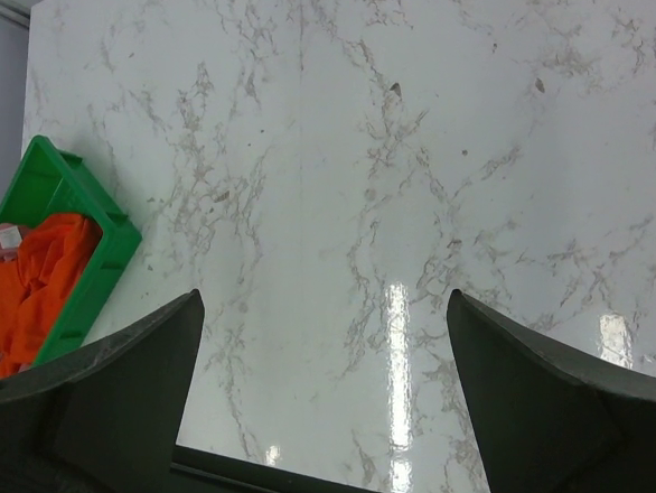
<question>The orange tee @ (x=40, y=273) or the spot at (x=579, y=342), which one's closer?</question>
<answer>It's the spot at (x=579, y=342).</answer>
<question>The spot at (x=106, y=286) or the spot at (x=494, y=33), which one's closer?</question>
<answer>It's the spot at (x=494, y=33).</answer>
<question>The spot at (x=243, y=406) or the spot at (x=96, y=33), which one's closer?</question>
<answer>It's the spot at (x=243, y=406).</answer>
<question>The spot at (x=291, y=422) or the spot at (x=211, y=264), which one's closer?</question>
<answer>It's the spot at (x=291, y=422).</answer>
